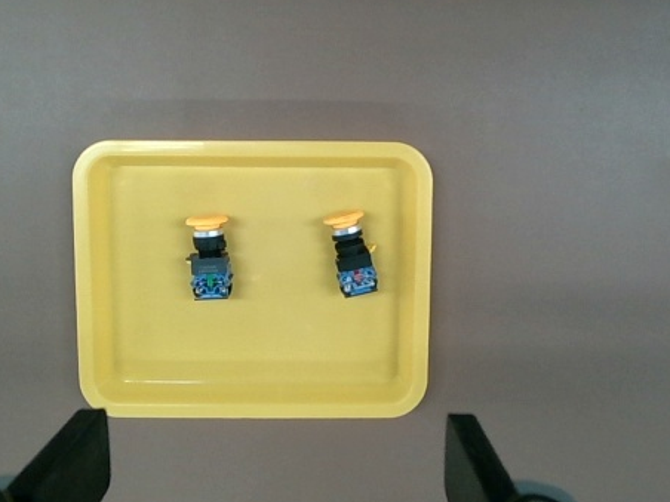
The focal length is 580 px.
Q1. will need to grip the yellow tray, how wide is it
A1. Approximately 332 mm.

Q2. What is the distance between the camera and the yellow tray?
A2. Approximately 575 mm.

